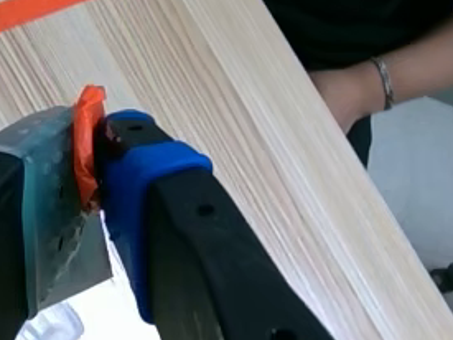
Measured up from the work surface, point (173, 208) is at 0.315 m.
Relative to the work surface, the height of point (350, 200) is 0.000 m.
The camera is 0.394 m above the work surface.
